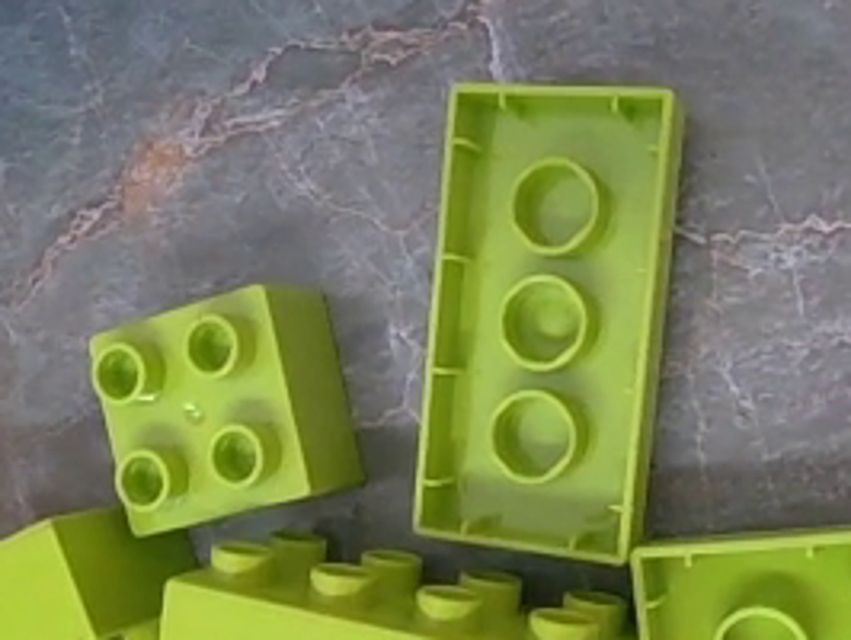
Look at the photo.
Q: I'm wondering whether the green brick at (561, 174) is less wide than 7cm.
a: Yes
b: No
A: a: Yes
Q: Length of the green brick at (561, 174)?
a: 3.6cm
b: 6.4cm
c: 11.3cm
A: b: 6.4cm
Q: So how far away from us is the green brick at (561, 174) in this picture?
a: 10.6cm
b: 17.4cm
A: b: 17.4cm
